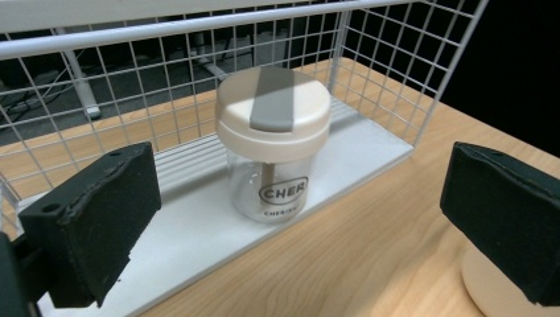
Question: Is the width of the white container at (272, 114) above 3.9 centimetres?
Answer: yes

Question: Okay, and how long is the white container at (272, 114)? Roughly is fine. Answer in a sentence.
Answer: Based on the photo, the length of the white container at (272, 114) is estimated at 12 centimetres.

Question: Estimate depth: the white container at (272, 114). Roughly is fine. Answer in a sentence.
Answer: In this image, the depth of the white container at (272, 114) is roughly 17 centimetres.

